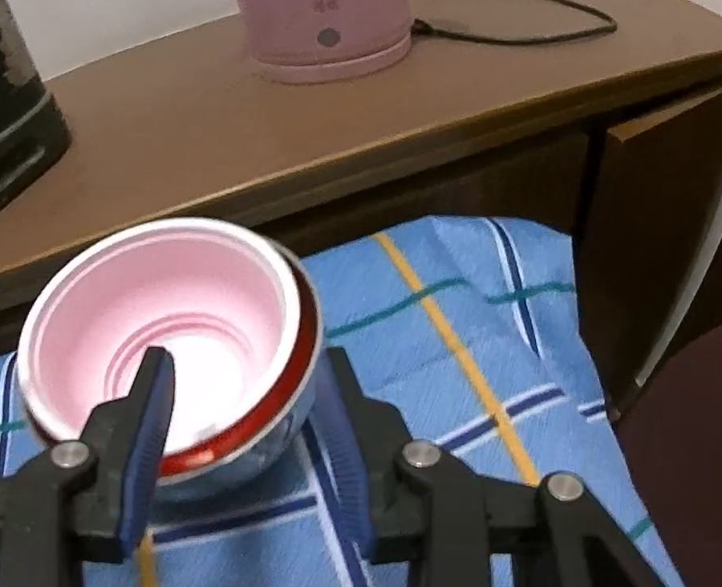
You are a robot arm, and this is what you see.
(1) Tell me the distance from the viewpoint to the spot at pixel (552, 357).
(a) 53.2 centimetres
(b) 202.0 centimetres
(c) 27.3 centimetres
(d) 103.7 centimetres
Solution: c
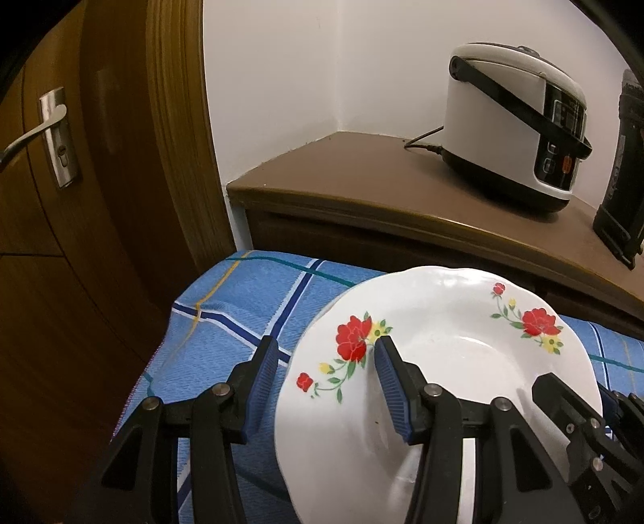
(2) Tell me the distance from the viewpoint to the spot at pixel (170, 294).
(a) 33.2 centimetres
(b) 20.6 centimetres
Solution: a
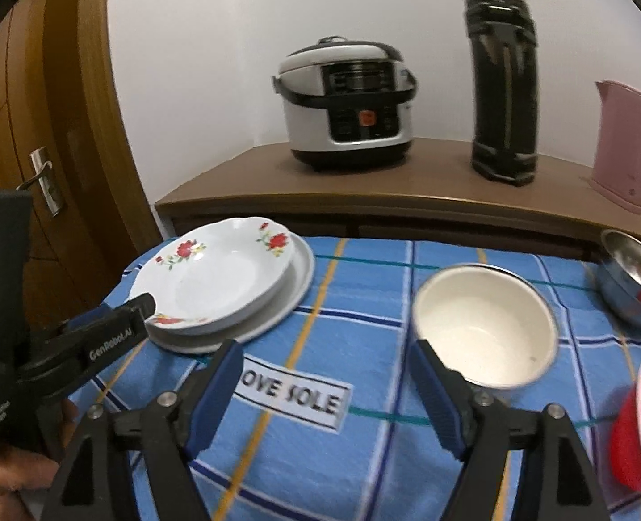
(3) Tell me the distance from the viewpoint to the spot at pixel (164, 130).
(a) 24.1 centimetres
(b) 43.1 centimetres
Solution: b
